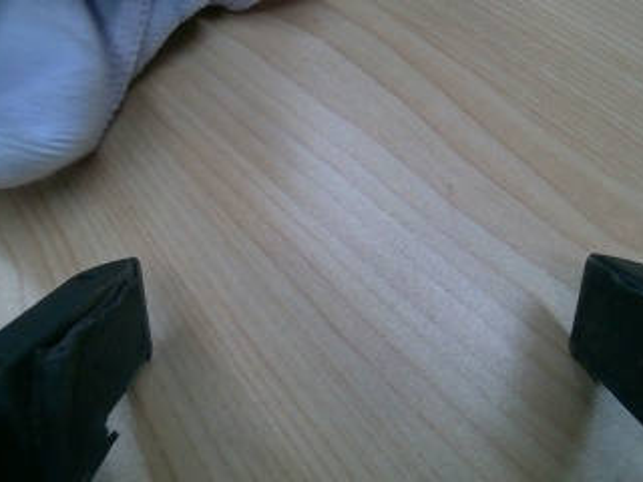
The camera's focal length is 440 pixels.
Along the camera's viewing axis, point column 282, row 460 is 8.9 centimetres out.
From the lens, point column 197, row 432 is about 9.1 centimetres away.
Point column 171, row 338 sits 9.9 centimetres from the camera.
